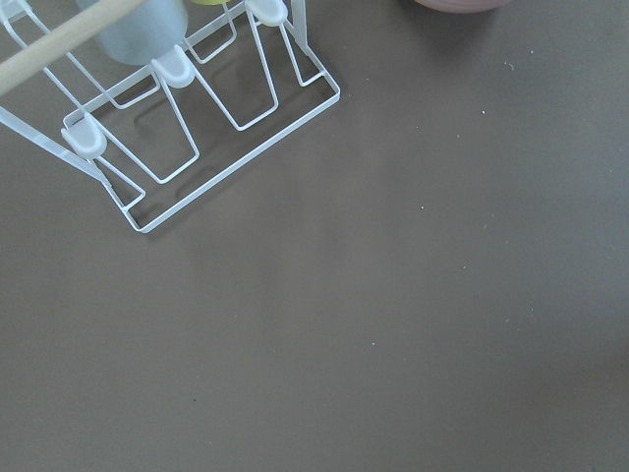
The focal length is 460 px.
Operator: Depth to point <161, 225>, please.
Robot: About 42.0cm
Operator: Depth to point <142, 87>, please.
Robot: About 43.6cm
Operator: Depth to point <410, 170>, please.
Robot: About 42.8cm
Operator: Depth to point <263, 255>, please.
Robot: About 41.7cm
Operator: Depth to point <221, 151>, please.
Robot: About 42.9cm
